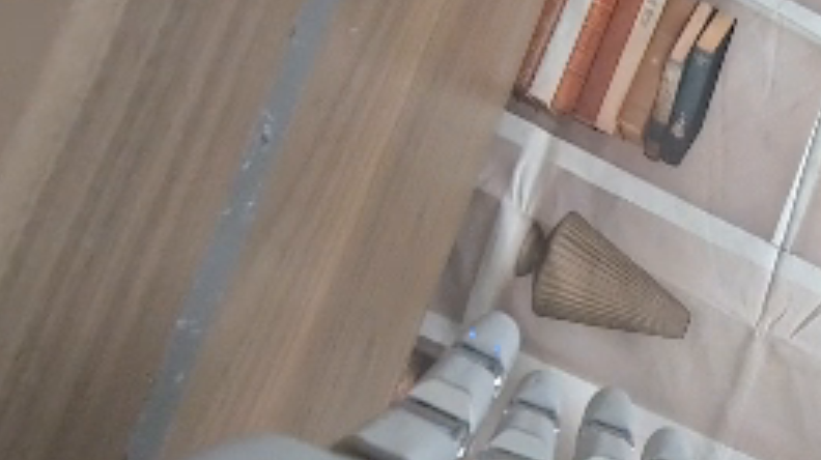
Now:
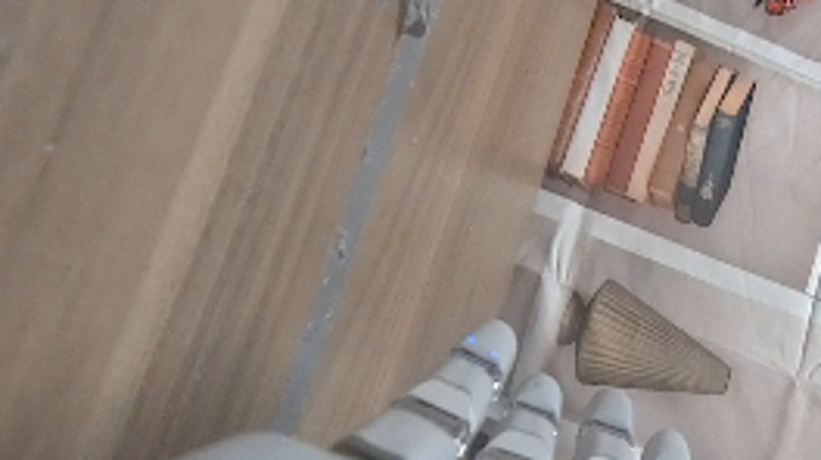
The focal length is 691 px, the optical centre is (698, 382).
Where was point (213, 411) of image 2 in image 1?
[110, 286]
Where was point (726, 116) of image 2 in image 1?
[703, 53]
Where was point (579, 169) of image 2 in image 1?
[547, 94]
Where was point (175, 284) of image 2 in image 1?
[60, 139]
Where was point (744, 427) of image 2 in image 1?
[700, 373]
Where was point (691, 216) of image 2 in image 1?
[661, 153]
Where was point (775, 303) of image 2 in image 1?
[741, 250]
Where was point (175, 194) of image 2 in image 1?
[58, 37]
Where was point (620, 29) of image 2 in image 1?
out of view
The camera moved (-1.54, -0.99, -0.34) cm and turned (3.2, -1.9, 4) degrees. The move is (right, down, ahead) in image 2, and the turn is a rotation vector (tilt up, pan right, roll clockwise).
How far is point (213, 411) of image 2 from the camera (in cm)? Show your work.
In image 1: (110, 286)
Lens distortion: small
With the camera's turn undone = (110, 286) rotated by (-3.2, 1.9, -4) degrees = (147, 366)
Shift in x = 147 - 213 = -66 px
Pixels from centre = 147 - 698 = -551 px
Depth = (focal length * move right - pixels from centre * move ahead) / shift = (691 * (-1.54) - (-551) * (-0.34)) / (-66) = (-1064.14 - 187.34) / (-66) = -1251.48 / (-66) = 19.0 cm
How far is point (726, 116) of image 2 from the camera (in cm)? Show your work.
In image 1: (703, 53)
Lens distortion: small, but non-square pixels can throw off triangulation
Estimated depth ~ 54.8 cm
